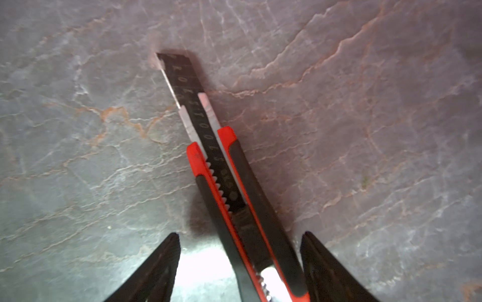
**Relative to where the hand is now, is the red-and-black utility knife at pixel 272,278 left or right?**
Right

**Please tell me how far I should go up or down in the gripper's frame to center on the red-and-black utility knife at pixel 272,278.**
Down: 1.6cm

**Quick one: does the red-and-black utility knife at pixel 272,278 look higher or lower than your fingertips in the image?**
Lower

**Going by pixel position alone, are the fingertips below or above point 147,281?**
Above

